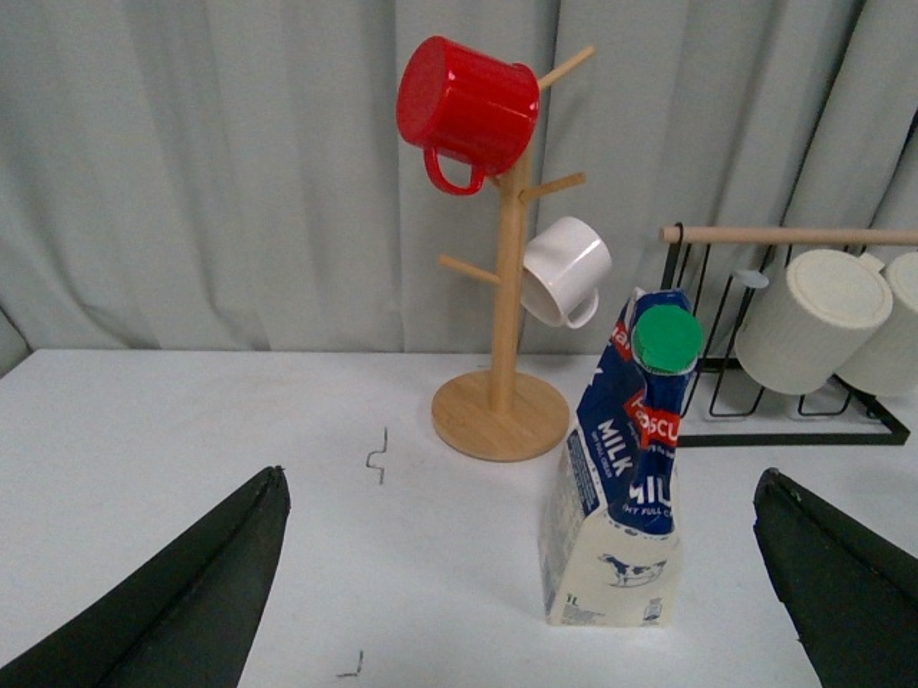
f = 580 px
In the photo, the milk at 624,459 is found to the right of the gripper.
The approach depth from the fingertips to the milk at 624,459 is about 14.4 centimeters.
